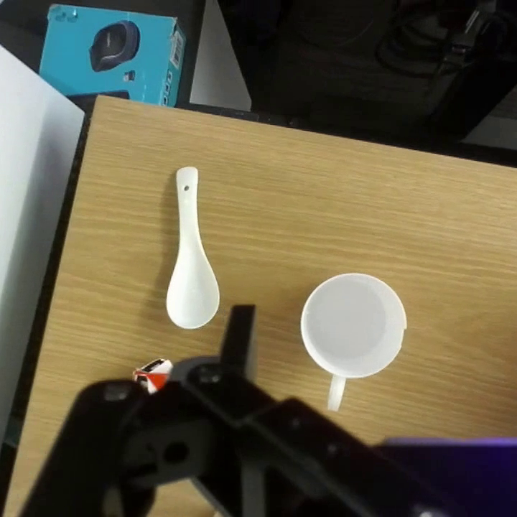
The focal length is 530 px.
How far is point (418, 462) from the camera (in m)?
0.09
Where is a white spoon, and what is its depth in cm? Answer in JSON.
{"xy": [192, 291], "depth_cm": 43.5}
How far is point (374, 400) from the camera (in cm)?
43.8
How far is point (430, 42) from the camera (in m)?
0.63
